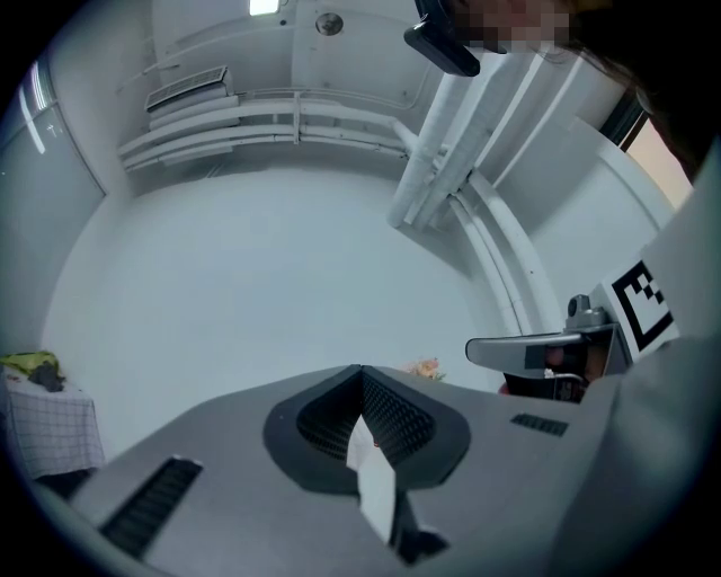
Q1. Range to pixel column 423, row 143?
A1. 0.655 m, roughly.

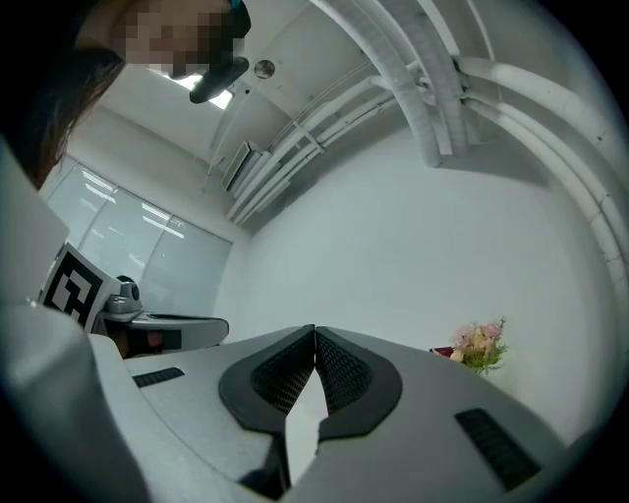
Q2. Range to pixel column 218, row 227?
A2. 2.170 m, roughly.

